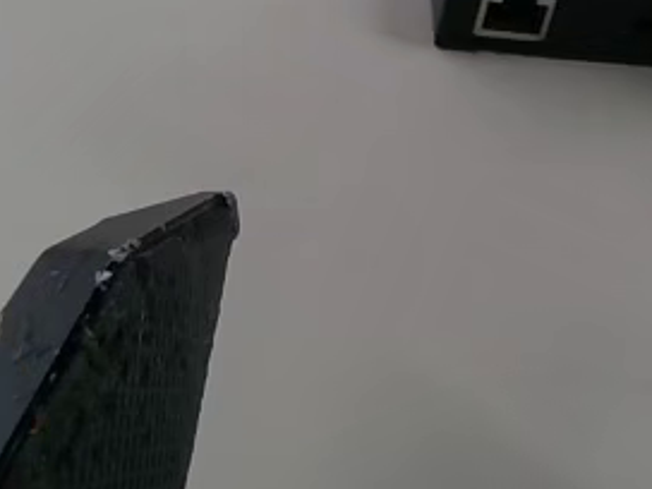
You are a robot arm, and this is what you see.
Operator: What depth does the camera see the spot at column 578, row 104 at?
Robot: 172 millimeters.
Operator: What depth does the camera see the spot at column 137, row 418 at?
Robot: 79 millimeters.
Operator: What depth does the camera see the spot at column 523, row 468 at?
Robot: 123 millimeters.
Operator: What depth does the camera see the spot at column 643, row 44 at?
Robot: 176 millimeters.
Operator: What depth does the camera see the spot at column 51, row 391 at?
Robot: 67 millimeters.
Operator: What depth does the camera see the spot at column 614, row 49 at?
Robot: 178 millimeters.
